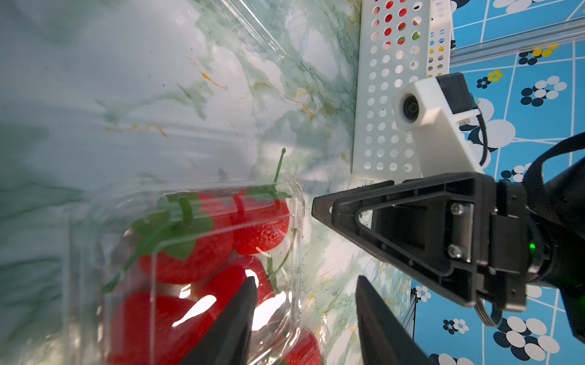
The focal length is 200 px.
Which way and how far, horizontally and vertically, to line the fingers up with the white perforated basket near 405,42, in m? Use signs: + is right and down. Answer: 0.114, -0.105
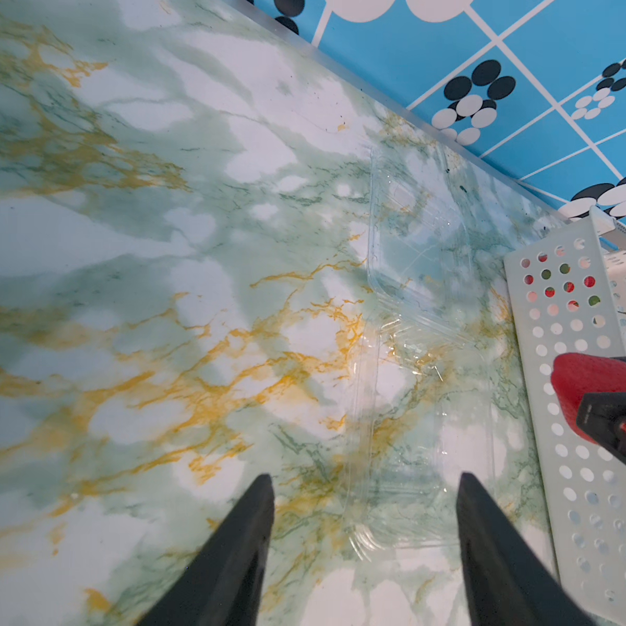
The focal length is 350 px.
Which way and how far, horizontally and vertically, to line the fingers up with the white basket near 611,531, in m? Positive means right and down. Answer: 0.178, 0.163
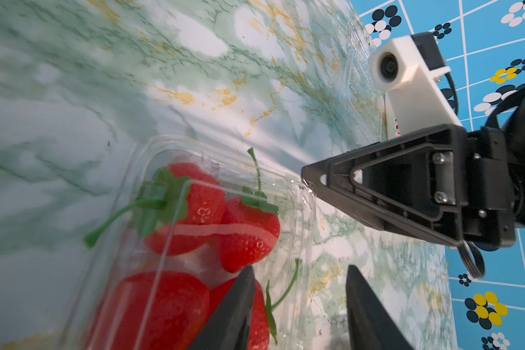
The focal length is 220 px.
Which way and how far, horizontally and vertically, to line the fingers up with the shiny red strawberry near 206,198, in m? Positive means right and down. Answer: -0.050, -0.009
